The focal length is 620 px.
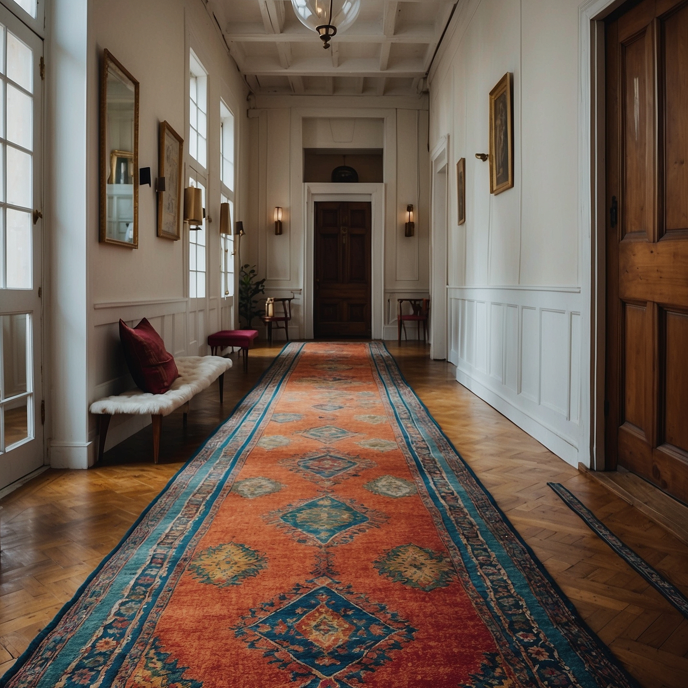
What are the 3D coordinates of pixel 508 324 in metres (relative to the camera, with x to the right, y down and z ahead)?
(1.38, -0.16, 5.17)

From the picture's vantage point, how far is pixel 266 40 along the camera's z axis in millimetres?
8529

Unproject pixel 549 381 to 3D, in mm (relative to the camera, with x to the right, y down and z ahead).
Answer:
(1375, 250, 4129)

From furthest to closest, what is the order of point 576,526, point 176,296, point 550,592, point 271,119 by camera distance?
point 271,119
point 176,296
point 576,526
point 550,592

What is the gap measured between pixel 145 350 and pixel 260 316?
742 cm

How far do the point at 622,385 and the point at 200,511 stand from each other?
231 cm

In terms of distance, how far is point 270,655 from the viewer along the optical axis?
1.67m

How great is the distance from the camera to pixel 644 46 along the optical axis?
304 cm

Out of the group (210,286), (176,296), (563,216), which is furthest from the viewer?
(210,286)

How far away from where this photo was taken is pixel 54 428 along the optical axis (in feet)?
11.9

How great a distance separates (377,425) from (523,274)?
1613 mm

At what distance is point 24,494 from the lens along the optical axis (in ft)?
10.1

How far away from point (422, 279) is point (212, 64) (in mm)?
5556

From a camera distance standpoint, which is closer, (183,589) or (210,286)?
(183,589)

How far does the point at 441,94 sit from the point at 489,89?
3.29 metres

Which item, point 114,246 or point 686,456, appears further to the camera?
point 114,246

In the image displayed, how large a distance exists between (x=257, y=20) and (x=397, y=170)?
4.05m

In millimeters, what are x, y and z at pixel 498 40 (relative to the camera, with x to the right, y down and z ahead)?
(1370, -2686, 5458)

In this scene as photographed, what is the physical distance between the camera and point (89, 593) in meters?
2.03

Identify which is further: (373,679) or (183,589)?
(183,589)

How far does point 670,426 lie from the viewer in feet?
9.57

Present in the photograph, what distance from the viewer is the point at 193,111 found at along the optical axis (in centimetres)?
719

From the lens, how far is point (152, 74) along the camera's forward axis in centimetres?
513
